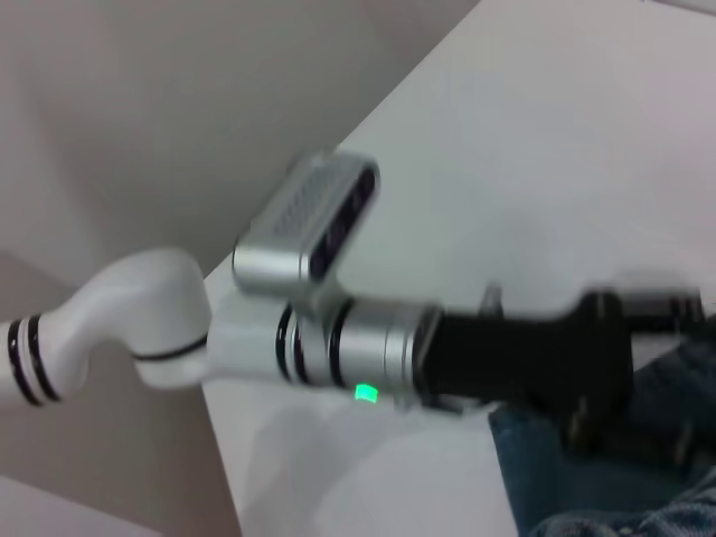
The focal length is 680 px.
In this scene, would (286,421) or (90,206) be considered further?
(90,206)

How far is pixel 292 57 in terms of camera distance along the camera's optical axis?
3.340 ft

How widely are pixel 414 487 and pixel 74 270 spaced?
759 mm

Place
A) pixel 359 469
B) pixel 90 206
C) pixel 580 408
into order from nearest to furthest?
pixel 580 408 → pixel 359 469 → pixel 90 206

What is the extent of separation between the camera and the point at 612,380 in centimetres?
32.0

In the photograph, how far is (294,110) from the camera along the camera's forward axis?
106.2cm

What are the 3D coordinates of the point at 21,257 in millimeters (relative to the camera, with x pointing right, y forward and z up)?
(-503, 1000, 18)

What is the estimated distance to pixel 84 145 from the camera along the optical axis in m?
0.954

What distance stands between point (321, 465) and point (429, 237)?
0.218 metres

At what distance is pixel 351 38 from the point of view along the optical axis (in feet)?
3.442

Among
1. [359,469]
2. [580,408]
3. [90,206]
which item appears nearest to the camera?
[580,408]

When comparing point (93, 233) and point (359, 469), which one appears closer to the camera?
point (359, 469)

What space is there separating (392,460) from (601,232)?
23.1cm

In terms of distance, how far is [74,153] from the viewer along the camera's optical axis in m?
0.953

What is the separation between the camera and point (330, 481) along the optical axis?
53.2cm

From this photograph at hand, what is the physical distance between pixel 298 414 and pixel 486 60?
1.334ft

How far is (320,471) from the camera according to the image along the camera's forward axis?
543 millimetres

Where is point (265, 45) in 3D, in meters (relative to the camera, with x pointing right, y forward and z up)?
(-0.145, 0.991, 0.327)

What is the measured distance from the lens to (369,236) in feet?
2.172

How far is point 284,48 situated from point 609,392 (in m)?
0.822

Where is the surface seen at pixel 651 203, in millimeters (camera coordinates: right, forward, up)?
(207, 495, 49)

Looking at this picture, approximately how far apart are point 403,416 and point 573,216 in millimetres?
205

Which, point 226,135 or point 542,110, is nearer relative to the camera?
point 542,110
